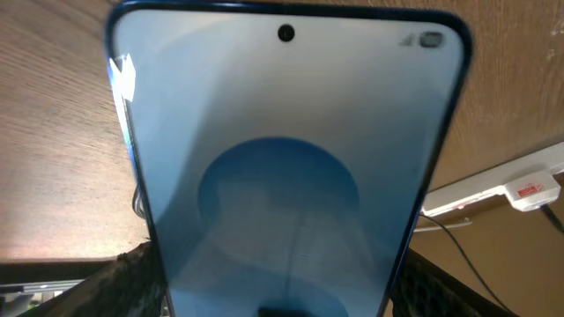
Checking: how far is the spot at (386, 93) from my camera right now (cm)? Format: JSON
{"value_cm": 6.4}
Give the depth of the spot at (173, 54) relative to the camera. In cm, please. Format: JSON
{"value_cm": 6.1}
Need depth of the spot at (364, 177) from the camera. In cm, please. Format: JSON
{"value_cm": 7.4}
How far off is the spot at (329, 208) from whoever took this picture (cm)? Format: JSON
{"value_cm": 8.0}
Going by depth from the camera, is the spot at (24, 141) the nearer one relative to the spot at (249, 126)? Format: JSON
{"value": false}
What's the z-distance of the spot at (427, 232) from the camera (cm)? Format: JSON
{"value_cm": 75.7}
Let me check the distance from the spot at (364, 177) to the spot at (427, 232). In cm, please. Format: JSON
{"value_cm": 79.7}
